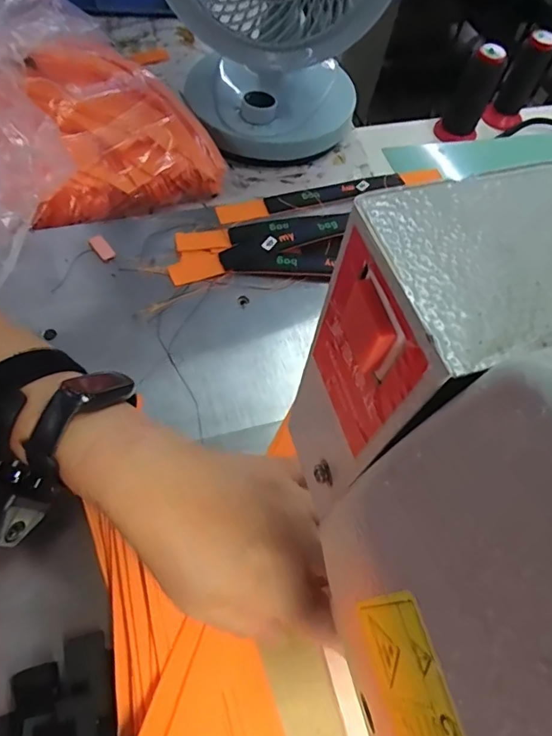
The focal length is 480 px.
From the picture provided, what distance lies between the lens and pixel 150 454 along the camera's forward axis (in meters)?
0.23

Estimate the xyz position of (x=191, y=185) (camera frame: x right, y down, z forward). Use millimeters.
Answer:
(-84, -181, 469)

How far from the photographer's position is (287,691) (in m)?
0.26

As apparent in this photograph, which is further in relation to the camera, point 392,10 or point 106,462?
point 392,10

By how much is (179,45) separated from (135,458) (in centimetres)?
62.6

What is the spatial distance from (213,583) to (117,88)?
429 millimetres

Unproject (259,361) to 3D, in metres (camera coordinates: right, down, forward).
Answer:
(-0.013, -0.005, 0.361)

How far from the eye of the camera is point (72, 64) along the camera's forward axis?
1.407ft

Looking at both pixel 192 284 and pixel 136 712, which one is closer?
pixel 136 712

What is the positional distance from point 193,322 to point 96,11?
54.1 cm

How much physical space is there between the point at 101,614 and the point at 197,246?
27.7 cm

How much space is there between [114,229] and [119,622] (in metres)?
0.30

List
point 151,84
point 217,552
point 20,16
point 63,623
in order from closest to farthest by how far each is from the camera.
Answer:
1. point 217,552
2. point 63,623
3. point 20,16
4. point 151,84

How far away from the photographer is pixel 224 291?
38.5 cm

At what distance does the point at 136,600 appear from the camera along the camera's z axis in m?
0.26

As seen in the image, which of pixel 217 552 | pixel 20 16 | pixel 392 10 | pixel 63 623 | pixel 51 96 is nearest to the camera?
pixel 217 552

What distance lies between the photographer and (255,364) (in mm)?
360

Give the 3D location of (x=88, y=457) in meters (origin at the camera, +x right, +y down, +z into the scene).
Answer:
(-0.091, 0.043, 0.227)

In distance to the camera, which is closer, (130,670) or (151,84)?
(130,670)

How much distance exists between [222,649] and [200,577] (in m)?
0.05

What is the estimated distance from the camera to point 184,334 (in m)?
0.36

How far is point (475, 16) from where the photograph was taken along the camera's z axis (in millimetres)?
1283

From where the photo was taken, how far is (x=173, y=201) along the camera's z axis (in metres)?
0.48
